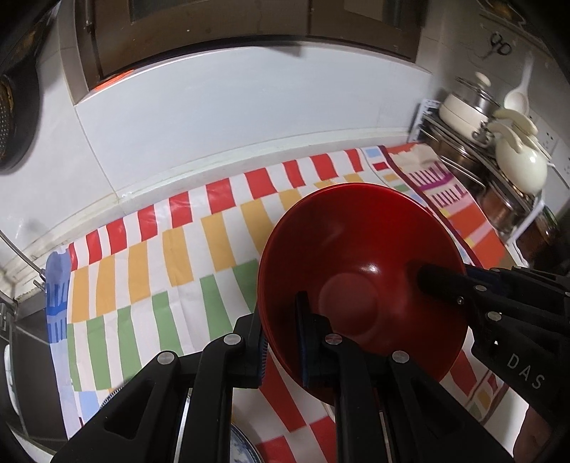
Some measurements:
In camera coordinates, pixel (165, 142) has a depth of 279 millimetres.
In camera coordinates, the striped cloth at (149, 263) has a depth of 277 millimetres.
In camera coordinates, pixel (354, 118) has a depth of 387 millimetres.
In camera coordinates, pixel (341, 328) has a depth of 129 millimetres.
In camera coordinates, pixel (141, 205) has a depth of 320 millimetres.
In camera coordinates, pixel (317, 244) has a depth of 136 millimetres.
